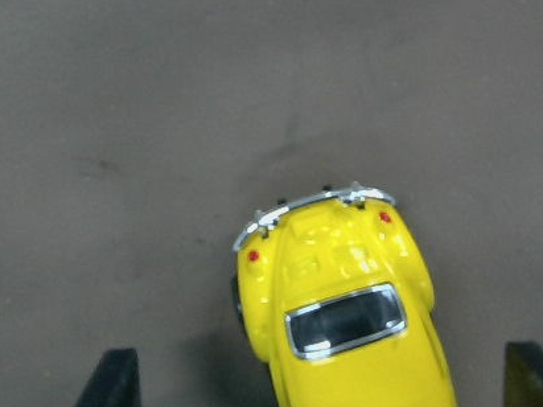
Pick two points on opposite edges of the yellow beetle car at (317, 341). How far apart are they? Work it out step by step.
Physical span: about 4.2 cm
Edges: (256, 356), (429, 314)
Span in pixels = sqrt((429 - 256)^2 + (356 - 314)^2) = 178 px
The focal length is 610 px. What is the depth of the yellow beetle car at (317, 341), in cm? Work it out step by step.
Depth = focal length * physical span / span in pixels = 610 * 4.2 / 178 = 14.4 cm
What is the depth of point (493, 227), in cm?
16.5
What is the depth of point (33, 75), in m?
0.15
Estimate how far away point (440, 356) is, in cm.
13.7
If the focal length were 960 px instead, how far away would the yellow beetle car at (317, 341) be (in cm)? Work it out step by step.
Depth = focal length * physical span / span in pixels = 960 * 4.2 / 178 = 22.7 cm
